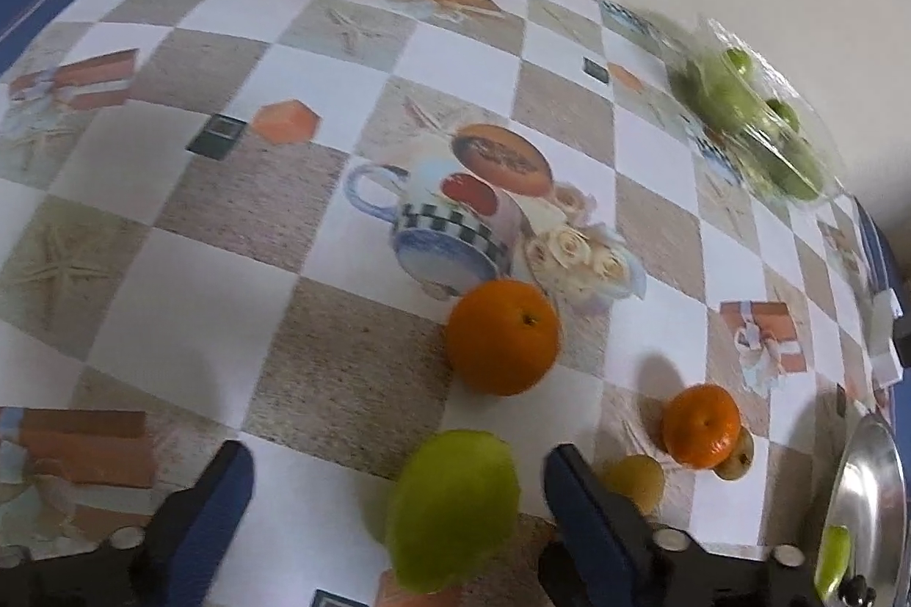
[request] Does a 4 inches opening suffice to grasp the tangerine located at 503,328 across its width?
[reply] Yes
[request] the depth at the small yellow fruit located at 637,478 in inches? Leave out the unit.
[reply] 5.7
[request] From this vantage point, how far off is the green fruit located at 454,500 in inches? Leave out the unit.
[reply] 4.6
